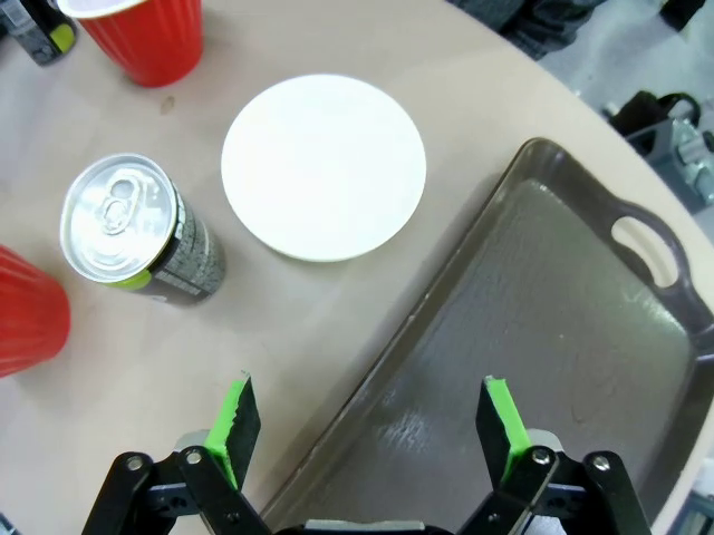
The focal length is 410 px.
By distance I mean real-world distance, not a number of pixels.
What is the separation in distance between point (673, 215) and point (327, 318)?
0.34 m

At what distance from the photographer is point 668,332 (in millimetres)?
282

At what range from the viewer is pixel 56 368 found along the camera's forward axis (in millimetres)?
221

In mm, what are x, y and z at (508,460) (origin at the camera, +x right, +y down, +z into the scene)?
(39, 49, 95)

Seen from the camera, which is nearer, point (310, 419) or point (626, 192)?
point (310, 419)

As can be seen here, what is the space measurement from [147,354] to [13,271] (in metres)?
0.10

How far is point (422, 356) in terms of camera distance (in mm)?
251

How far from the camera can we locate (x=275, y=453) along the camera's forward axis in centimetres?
23.3

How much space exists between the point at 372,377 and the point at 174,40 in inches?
9.63

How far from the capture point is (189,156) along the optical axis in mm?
256

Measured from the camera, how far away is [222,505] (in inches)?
2.86

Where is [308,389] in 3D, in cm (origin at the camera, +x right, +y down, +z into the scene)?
(-3.3, 7.0, 24.2)

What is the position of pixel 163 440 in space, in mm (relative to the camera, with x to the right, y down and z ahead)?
(-128, 106, 224)

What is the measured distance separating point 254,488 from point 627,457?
28.8cm

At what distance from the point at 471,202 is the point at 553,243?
0.07 m

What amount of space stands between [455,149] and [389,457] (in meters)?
0.22

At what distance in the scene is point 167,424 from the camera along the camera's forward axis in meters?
0.23

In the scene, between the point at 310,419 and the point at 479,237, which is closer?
the point at 310,419

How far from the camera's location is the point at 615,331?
273mm

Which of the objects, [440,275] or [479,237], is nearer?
[440,275]

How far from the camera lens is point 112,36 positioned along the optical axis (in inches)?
6.87
